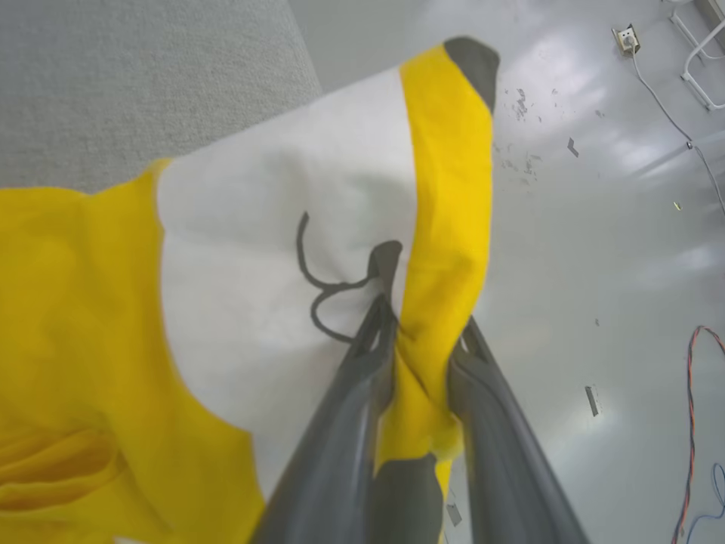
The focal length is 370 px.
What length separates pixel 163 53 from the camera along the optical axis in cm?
24.6

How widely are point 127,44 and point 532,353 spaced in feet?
2.193

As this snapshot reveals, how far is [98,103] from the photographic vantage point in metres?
0.210

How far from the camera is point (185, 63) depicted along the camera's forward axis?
0.252 m

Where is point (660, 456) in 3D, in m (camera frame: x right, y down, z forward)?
(0.646, 0.404, 0.724)

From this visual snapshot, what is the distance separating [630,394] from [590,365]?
0.137 meters

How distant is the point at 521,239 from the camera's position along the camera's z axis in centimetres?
72.2

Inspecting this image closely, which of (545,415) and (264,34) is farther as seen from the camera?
(545,415)

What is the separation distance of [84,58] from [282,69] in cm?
12.3

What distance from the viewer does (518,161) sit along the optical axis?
78.9 cm

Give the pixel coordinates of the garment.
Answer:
[42,317]

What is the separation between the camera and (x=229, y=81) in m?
0.263

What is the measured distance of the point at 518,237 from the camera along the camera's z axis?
2.373 feet

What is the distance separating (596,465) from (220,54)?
0.833 meters

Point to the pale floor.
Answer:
[600,264]

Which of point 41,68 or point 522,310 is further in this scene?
point 522,310

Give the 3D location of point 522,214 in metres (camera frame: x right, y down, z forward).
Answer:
(0.336, -0.120, 0.743)

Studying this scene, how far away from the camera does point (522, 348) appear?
636 millimetres
